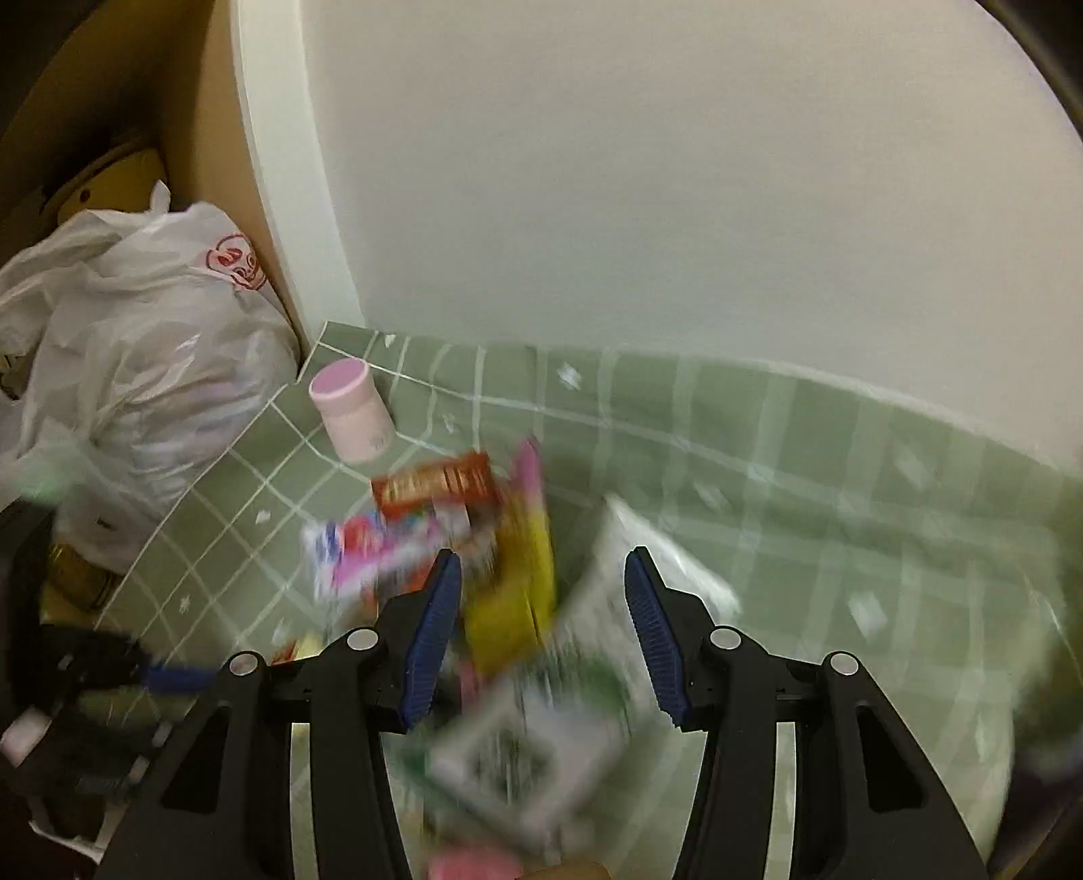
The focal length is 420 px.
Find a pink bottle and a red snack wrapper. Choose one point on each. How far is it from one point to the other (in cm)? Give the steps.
Pink bottle: pixel (344, 392), depth: about 26.7 cm
Red snack wrapper: pixel (453, 480), depth: about 24.3 cm
Offset in the image plane: about 10.4 cm
Depth offset = 26.7 - 24.3 = 2.4 cm
Straight-line distance = sqrt(offset in the image plane^2 + depth offset^2) = sqrt(10.4^2 + 2.4^2) = 10.7 cm
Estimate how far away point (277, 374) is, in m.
0.281
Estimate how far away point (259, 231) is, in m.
0.242
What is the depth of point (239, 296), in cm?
23.4
